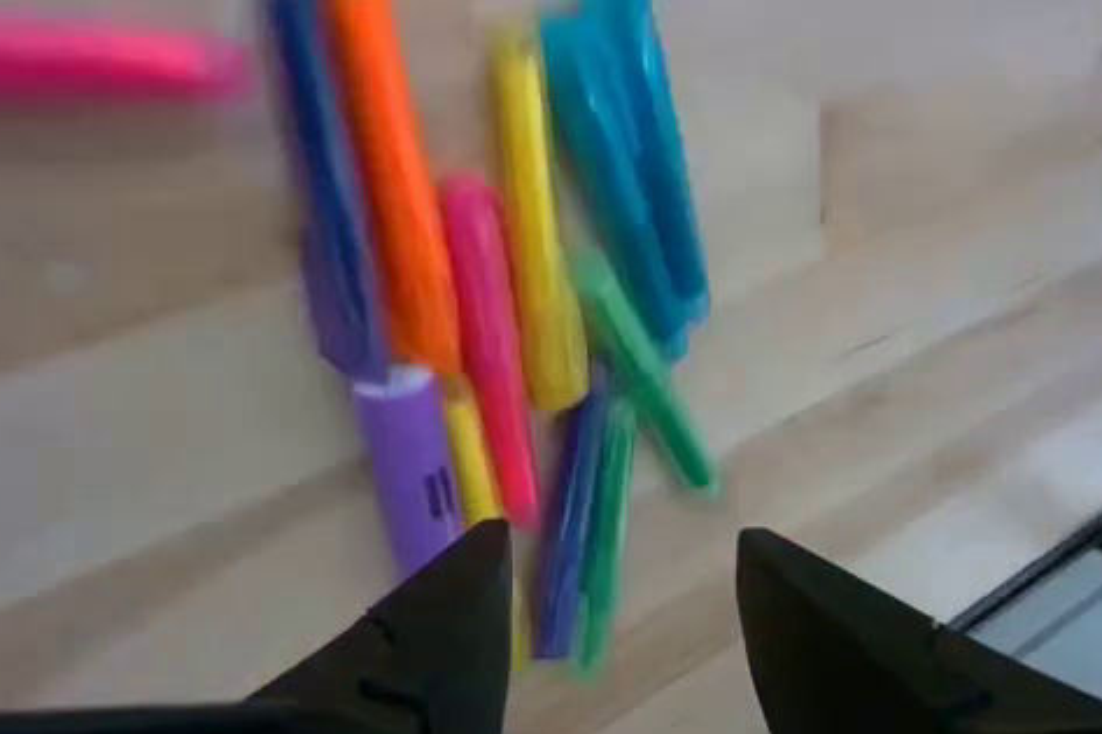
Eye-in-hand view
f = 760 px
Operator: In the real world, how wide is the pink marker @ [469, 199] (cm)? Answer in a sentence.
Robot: Width-wise, the pink marker @ [469, 199] comes in at 1.3 centimeters.
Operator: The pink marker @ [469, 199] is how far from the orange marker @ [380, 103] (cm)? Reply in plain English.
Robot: Straight-line distance, the orange marker @ [380, 103] to the pink marker @ [469, 199]: 2.6 centimeters.
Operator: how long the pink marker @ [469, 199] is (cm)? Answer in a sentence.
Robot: Based on the photo, the length of the pink marker @ [469, 199] is estimated at 8.4 centimeters.
